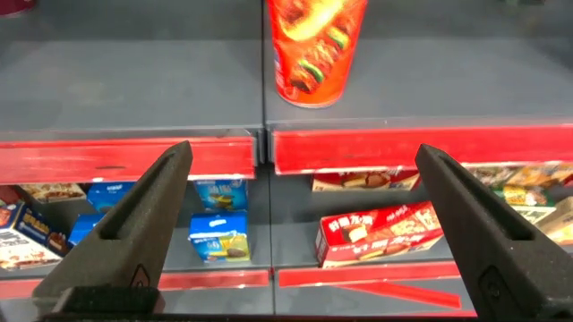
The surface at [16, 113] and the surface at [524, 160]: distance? About 19.1 inches.
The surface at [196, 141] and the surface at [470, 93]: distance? About 10.6 inches.
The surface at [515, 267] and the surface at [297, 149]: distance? About 8.0 inches.
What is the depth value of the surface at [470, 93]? About 11.3 inches.
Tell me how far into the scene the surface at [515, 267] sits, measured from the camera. About 2.7 inches.
